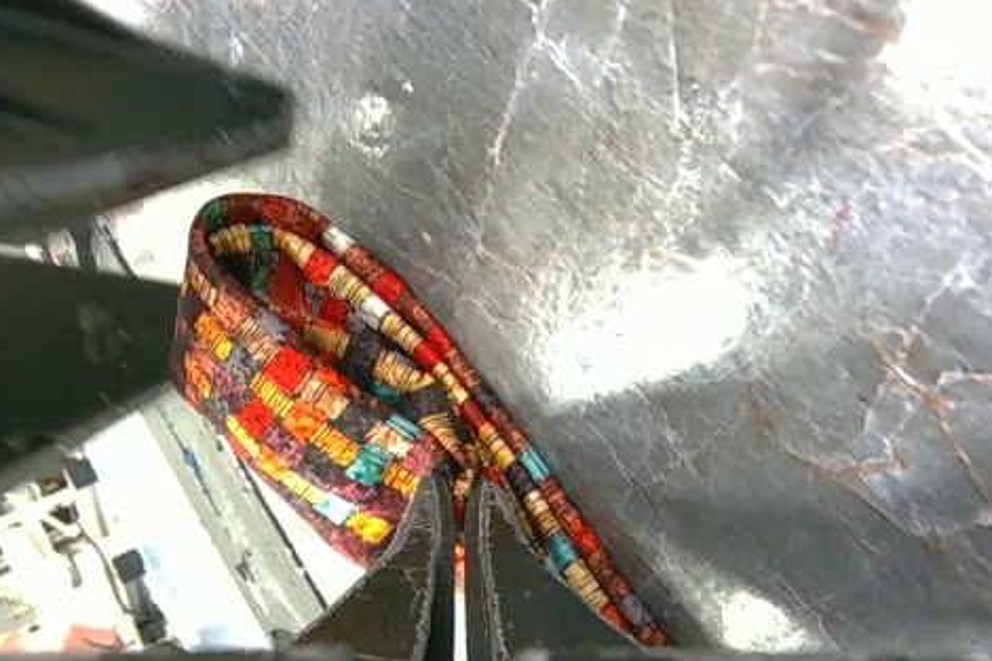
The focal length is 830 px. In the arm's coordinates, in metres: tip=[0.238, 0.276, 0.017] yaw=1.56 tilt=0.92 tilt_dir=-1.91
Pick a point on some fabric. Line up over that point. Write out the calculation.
Fabric: at (338, 389)
Going straight down, the gripper lands at: (508, 478)
Offset right in the image ≈ -0.020 m
Offset up in the image ≈ 0.019 m
Image right, in the arm's axes = (cos(yaw), sin(yaw)) = (cos(1.56), sin(1.56)) = (0.011, 1.000)
Image up, in the arm's axes = (-sin(yaw), cos(yaw)) = (-1.000, 0.011)
Move = offset right * image right + offset up * image up = -0.020 * (0.011, 1.000) + 0.019 * (-1.000, 0.011) = (-0.019, -0.020) m
Target = tip + move = (0.238, 0.276) + (-0.019, -0.020) = (0.219, 0.256) m
Length of the move = sqrt((-0.019)^2 + (-0.020)^2) = 0.028 m
Lined up already (within 0.02 m)? 0.028 >= 0.02, so no
